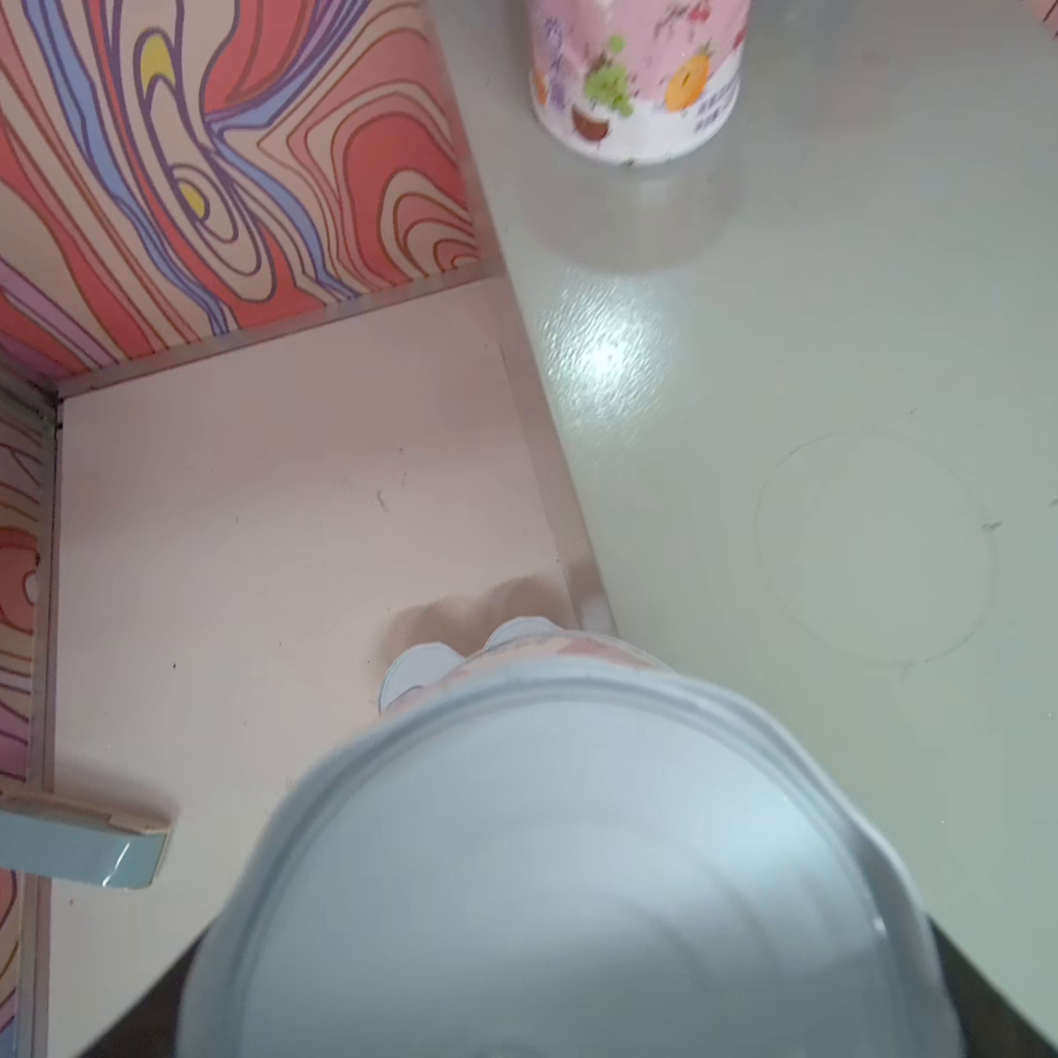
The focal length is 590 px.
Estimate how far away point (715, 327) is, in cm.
18.1
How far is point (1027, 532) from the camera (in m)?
0.154
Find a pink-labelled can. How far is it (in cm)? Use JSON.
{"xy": [636, 63], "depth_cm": 17.6}
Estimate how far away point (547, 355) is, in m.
0.182
